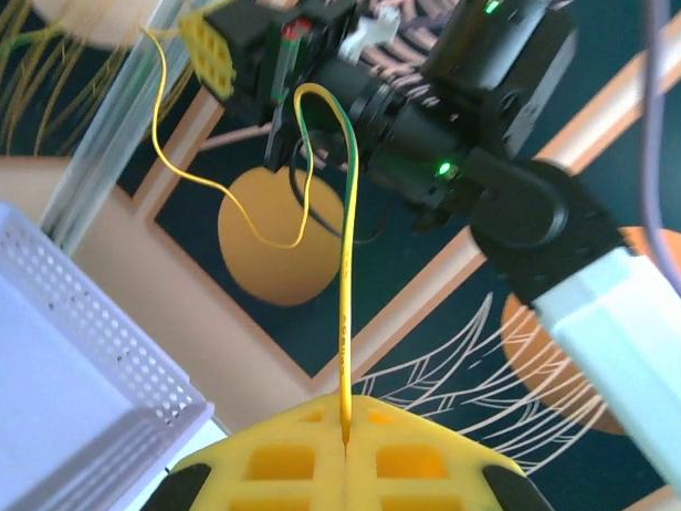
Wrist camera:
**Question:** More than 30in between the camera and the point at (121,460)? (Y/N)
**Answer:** N

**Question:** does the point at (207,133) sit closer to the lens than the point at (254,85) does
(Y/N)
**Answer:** N

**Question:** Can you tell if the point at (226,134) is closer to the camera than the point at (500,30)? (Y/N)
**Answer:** N

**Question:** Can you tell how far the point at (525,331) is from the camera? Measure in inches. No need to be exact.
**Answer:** 19in

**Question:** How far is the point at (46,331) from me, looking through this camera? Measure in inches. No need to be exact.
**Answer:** 19in

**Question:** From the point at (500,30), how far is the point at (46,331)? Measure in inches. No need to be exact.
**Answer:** 21in

